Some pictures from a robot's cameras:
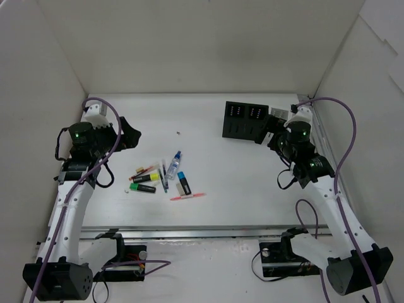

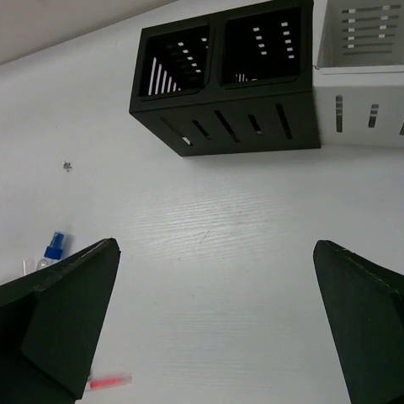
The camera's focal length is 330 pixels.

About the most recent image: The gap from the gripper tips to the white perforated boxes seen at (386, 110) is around 24.1 cm.
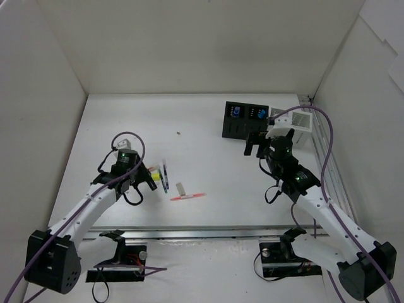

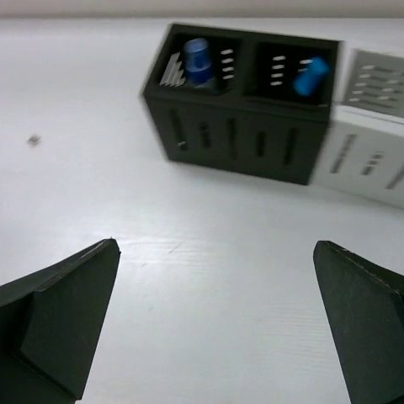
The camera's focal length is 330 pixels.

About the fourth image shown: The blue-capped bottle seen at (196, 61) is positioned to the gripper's left.
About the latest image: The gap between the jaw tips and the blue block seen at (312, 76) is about 26.4 cm.
